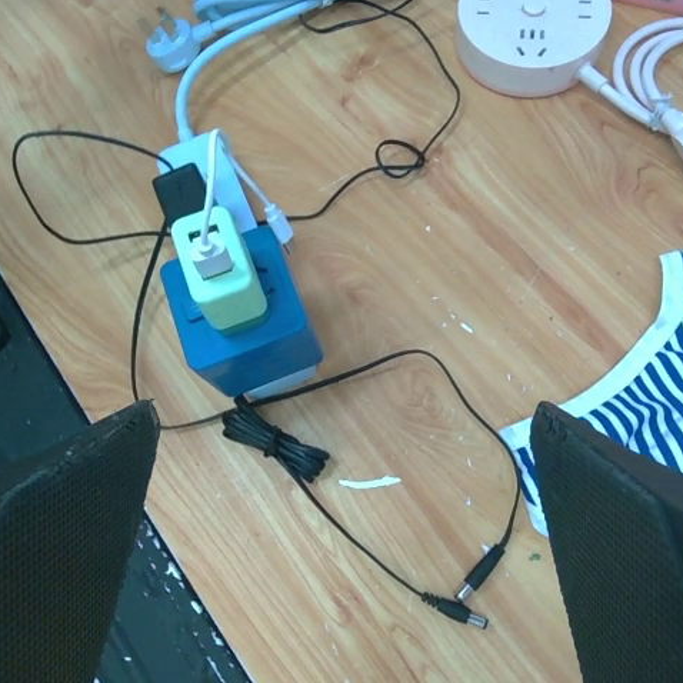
Would packing the black plug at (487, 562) away shrink the tally of items right of the gripper in the camera's view?
Options: no | yes
Answer:
yes
If someone wants to set a spoon beside the black plug on the same side as the gripper, which side, left or right, in the camera's view should they use?
Options: right | left
Answer:
left
